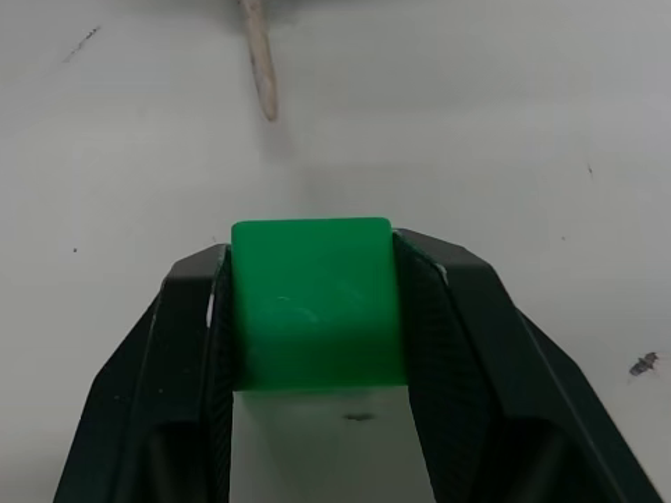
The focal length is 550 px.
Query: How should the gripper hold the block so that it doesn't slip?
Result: Keep a steady, even grip on its two opposite sides.
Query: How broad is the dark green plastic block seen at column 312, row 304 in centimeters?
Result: about 2.6 cm
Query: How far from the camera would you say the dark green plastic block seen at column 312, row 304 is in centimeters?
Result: about 8.5 cm
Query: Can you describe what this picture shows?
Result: A black gripper holds a green block over a whitish surface with a few dark marks, and a thin, pale, pointed object is at the top.
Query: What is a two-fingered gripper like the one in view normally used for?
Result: It is used for picking up, holding and moving objects.
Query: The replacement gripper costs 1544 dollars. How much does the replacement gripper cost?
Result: 1544 dollars
